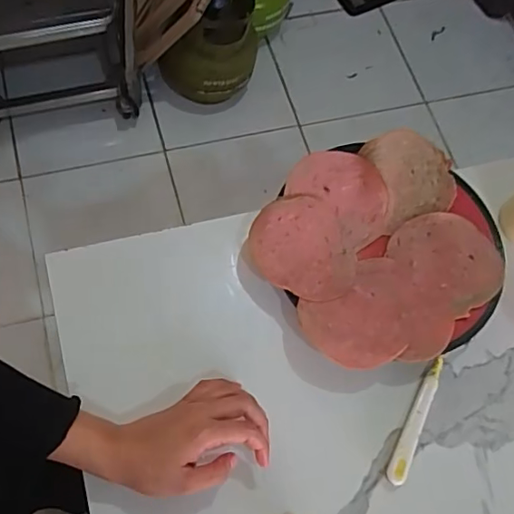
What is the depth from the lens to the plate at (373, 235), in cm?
50.4
